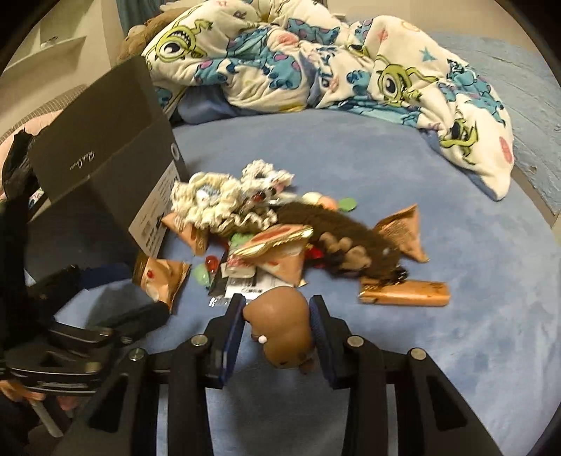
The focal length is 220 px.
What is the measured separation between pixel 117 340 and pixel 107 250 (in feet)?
0.407

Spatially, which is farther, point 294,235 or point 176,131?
point 176,131

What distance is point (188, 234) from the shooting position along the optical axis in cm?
20.6

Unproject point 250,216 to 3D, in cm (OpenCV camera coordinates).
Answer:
(-2.3, -2.1, 18.2)

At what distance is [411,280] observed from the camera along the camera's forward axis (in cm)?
15.4

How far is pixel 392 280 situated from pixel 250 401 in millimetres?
134

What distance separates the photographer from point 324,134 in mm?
378

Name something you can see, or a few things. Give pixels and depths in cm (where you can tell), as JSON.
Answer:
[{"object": "cartoon-print quilt", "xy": [316, 63], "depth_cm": 43.9}, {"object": "blue bedsheet", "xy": [473, 316]}]

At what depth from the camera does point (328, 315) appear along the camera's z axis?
0.096 meters

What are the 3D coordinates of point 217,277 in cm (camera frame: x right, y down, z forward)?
(-5.3, 3.1, 18.4)

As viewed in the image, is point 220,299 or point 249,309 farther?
point 220,299

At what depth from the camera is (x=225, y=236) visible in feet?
0.624

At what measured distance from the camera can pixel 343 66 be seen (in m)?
0.446

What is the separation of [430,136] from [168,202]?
0.486 metres

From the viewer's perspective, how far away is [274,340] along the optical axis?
0.097m

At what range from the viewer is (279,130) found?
0.423 meters

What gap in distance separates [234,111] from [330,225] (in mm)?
584

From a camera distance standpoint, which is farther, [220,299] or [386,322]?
[220,299]
